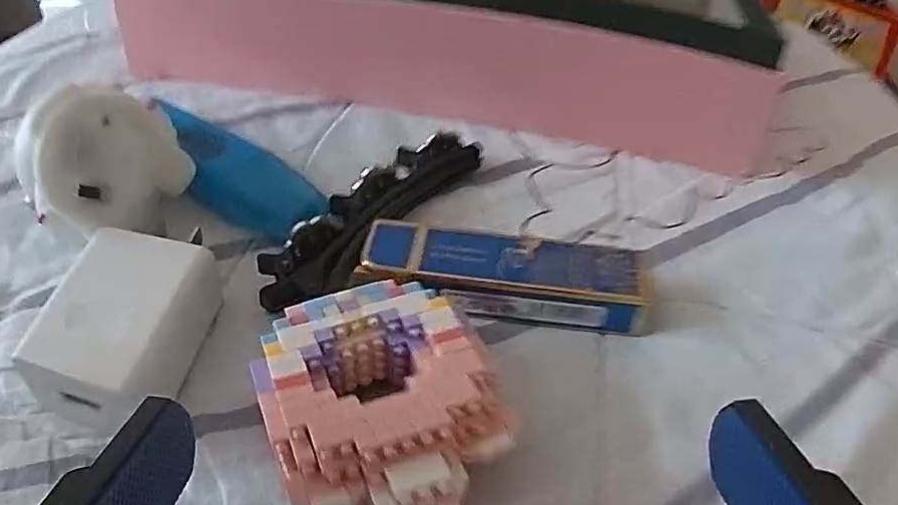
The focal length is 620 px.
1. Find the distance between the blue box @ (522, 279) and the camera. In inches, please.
roughly 6.3 inches
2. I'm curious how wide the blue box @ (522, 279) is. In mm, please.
roughly 23 millimeters
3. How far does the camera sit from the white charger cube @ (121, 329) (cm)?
roughly 13.0 centimeters
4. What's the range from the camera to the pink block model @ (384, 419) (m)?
roughly 0.117 meters
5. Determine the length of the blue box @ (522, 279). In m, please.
roughly 0.077 meters
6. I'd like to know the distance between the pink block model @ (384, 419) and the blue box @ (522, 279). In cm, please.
roughly 6.0 centimeters
